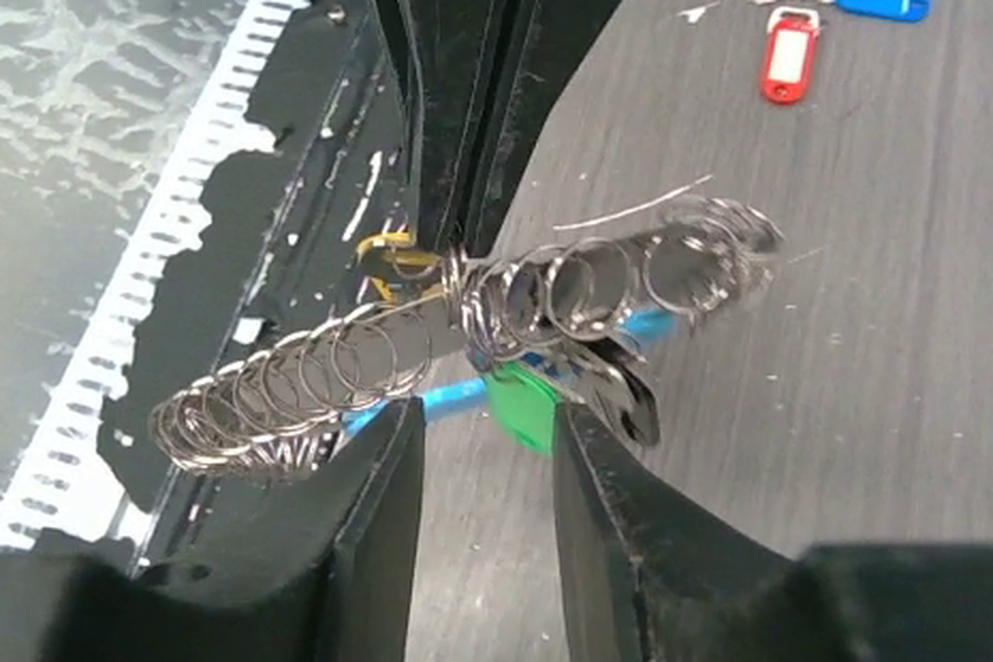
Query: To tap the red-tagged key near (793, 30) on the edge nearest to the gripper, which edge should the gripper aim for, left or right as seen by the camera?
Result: left
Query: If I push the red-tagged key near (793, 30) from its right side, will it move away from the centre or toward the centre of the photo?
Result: toward the centre
